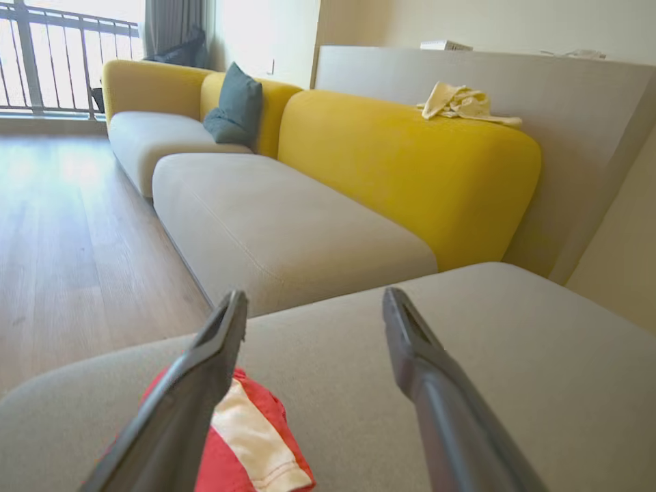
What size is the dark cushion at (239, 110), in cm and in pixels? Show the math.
True span ≈ 31.2 cm
Edges: (223, 143), (254, 80)
Apparent span = √((254 - 223)² + (143 - 80)²) = 70 px
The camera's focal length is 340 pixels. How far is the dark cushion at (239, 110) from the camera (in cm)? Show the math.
Depth = focal length × true span / apparent span = 340 × 31.2 / 70 = 151.5 cm
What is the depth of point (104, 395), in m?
0.376
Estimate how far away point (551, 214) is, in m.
0.890
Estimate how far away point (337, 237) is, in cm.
82.3
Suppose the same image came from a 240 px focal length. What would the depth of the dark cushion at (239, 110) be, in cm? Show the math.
Depth = focal length × true span / apparent span = 240 × 31.2 / 70 = 107.0 cm
